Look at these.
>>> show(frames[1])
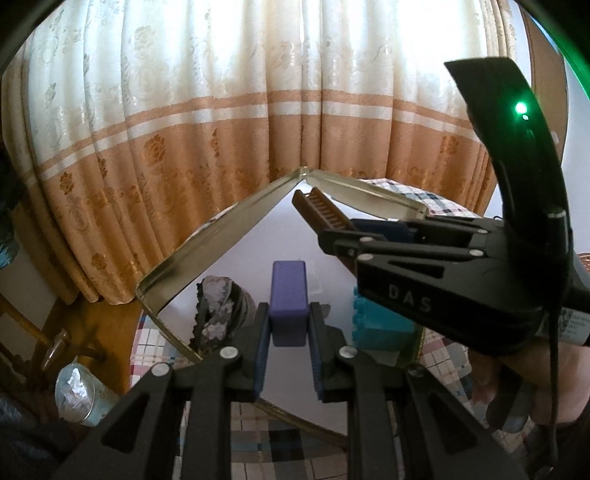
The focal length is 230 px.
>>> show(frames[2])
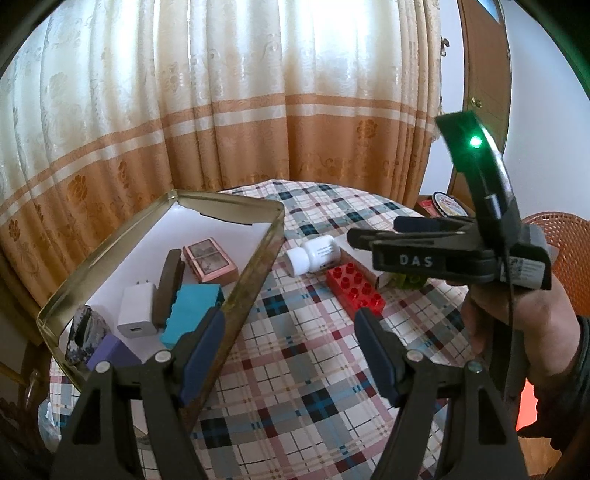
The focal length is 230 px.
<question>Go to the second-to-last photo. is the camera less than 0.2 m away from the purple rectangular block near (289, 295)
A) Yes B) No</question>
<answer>A</answer>
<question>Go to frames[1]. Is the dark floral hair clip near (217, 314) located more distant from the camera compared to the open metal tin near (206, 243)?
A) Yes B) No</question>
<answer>B</answer>
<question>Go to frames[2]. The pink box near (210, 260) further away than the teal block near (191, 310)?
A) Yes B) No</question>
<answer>A</answer>
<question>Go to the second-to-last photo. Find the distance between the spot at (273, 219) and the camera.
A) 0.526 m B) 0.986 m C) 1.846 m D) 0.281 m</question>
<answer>D</answer>
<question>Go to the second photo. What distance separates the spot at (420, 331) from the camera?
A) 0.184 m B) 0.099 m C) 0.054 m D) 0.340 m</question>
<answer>A</answer>
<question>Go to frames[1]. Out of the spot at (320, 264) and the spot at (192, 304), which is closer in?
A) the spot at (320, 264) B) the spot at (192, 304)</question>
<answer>B</answer>
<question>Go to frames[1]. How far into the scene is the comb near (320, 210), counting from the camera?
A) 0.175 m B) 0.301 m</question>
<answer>A</answer>
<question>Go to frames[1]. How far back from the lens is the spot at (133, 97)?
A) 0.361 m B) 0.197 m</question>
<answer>A</answer>
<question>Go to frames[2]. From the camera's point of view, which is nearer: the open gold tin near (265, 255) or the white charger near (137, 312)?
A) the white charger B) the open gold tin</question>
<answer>A</answer>
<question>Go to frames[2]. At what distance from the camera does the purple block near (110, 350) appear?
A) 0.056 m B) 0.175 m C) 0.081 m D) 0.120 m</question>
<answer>D</answer>
